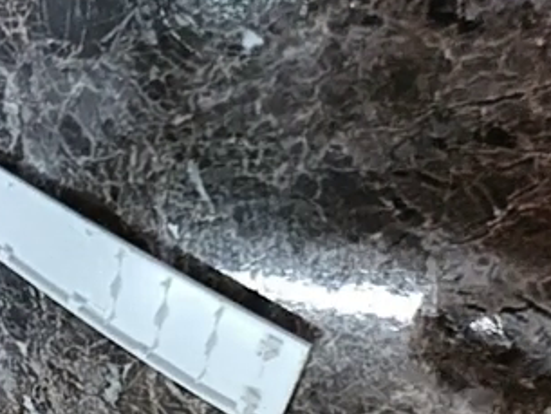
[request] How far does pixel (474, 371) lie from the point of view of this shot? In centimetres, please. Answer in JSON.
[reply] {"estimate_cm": 10.8}
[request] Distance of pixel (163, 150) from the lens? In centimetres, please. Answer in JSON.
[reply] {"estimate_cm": 12.4}
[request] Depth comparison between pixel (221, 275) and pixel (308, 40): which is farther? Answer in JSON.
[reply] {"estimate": "pixel (221, 275)"}
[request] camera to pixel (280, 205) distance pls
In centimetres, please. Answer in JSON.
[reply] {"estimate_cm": 11.6}
